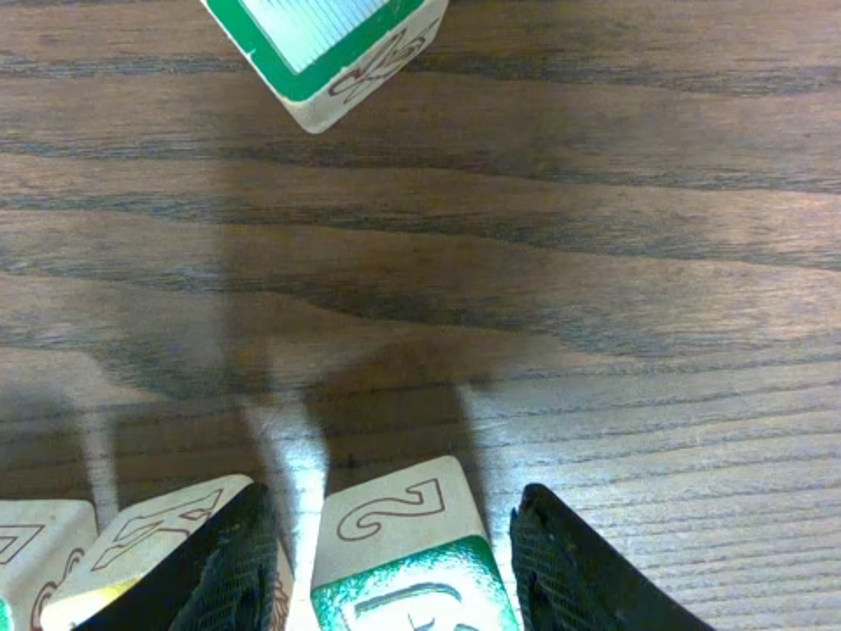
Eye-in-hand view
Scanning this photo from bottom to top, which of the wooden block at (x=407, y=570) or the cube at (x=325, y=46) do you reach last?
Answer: the cube
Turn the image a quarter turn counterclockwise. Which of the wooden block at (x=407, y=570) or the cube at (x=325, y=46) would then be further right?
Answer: the wooden block
